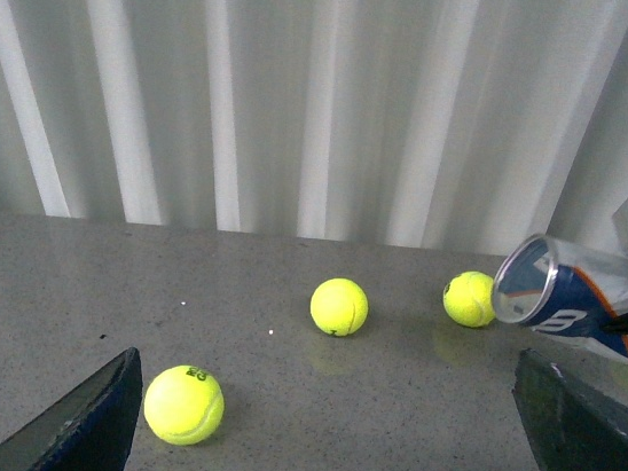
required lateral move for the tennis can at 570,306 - Right.
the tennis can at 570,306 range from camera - 32.8 cm.
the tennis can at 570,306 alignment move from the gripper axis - 19.9 cm to the right; 11.6 cm down.
